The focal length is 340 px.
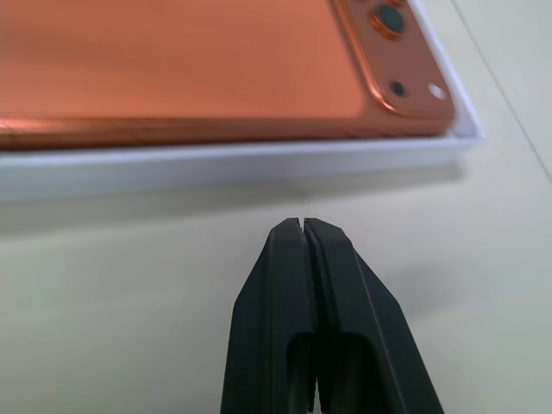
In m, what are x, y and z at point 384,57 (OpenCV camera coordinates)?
(0.047, -0.062, 0.140)

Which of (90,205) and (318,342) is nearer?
(318,342)

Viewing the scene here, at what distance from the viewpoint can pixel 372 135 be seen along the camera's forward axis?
0.431ft

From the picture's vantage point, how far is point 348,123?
126 millimetres

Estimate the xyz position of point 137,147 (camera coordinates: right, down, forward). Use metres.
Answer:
(-0.039, -0.017, 0.099)

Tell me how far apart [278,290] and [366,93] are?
10.0 centimetres

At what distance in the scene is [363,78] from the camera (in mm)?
136

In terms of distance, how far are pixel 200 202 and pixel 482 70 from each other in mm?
200

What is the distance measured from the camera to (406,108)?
0.134 meters

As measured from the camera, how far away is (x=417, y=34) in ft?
0.510

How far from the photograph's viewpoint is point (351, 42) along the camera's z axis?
14.0 cm

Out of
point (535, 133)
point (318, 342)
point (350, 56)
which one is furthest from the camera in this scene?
point (535, 133)

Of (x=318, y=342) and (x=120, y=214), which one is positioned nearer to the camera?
(x=318, y=342)

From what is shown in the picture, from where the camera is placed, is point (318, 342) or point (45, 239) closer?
point (318, 342)

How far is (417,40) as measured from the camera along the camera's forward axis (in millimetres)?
154

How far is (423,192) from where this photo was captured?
5.72 inches

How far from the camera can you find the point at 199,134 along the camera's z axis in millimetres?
104

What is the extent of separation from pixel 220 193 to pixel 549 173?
0.197m

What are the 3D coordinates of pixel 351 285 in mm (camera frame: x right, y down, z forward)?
(15, 15, 65)

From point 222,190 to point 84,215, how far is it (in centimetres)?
4.1

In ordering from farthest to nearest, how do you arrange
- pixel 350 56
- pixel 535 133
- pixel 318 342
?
1. pixel 535 133
2. pixel 350 56
3. pixel 318 342

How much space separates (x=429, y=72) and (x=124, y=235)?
140 millimetres

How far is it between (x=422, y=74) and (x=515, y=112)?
0.102 m
